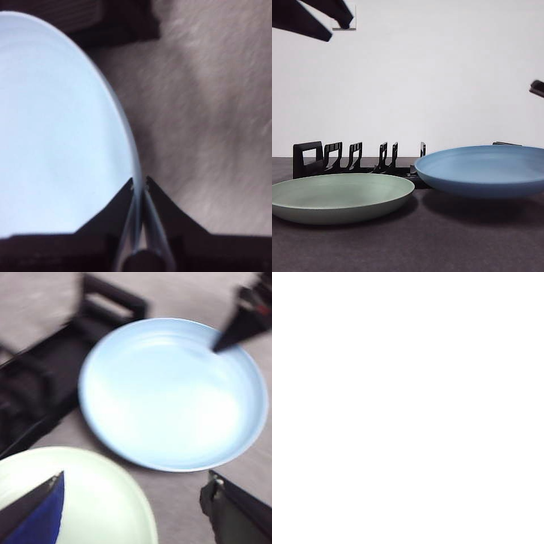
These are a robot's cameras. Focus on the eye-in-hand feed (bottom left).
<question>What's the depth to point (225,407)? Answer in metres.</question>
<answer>0.429 m</answer>
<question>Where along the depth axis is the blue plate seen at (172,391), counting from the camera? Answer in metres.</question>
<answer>0.446 m</answer>
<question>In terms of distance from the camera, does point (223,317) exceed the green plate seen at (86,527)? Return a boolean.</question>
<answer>True</answer>
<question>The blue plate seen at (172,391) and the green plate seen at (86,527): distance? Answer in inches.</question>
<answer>8.0 in</answer>
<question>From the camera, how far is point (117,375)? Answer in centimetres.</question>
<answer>44.5 cm</answer>
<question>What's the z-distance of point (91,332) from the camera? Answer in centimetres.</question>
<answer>49.2 cm</answer>
